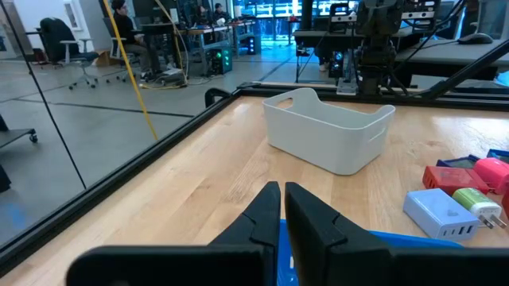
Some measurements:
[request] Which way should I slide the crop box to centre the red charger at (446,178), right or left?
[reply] right
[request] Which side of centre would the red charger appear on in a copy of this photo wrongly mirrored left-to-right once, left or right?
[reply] left
